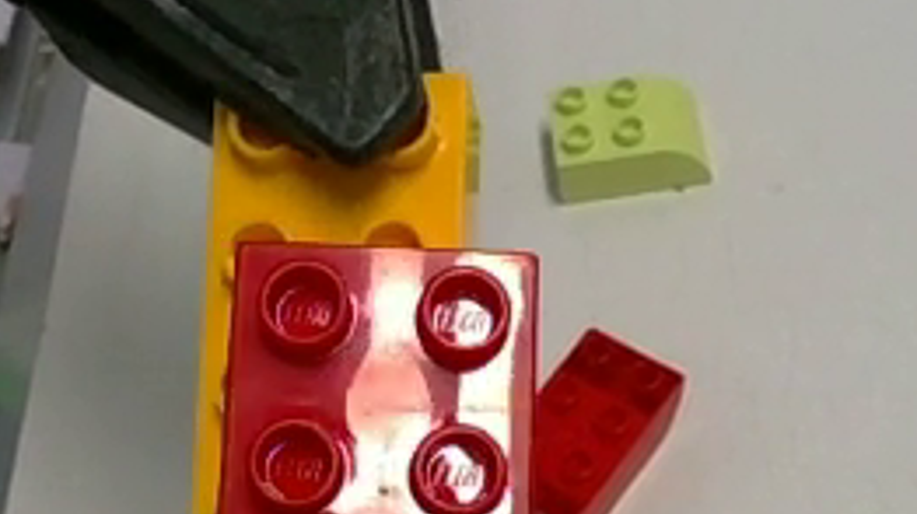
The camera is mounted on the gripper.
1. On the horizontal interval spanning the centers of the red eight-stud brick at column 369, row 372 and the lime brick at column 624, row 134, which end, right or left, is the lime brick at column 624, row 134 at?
Right
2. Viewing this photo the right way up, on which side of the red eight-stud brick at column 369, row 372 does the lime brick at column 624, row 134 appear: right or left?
Right
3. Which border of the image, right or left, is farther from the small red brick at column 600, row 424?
Left
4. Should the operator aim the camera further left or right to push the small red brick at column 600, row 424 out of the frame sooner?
Left
